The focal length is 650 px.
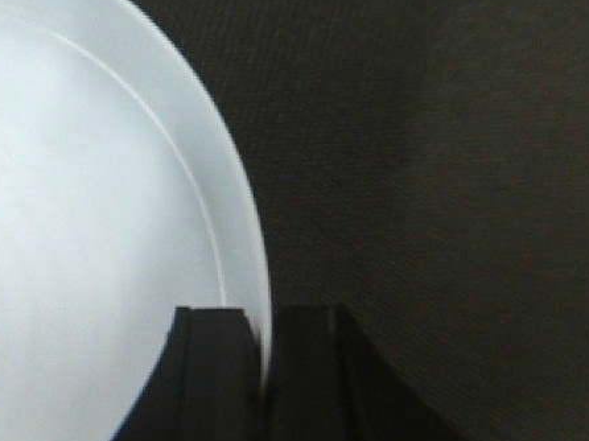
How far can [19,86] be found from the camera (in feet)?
0.48

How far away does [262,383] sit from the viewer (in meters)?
0.09

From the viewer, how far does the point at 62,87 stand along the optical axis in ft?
0.48

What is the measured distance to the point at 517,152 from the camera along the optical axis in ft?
0.60

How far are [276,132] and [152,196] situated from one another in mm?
47

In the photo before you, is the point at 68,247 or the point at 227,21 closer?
the point at 68,247

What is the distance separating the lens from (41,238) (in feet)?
0.49

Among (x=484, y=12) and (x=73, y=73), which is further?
(x=484, y=12)

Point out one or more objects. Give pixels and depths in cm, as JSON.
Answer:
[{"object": "plate", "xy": [7, 209], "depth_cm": 14.8}]

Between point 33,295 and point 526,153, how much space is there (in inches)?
5.25

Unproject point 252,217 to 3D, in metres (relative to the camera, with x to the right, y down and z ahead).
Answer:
(-0.008, -0.001, 0.122)

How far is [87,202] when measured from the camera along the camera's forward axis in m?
0.15

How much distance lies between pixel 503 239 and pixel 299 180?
57 millimetres

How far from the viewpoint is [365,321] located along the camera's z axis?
17.3cm

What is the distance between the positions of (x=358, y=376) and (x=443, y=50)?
12.1 centimetres

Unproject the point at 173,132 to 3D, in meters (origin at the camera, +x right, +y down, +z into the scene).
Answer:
(-0.025, -0.018, 0.132)

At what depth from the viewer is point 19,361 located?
14.8cm

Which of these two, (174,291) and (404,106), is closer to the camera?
(174,291)
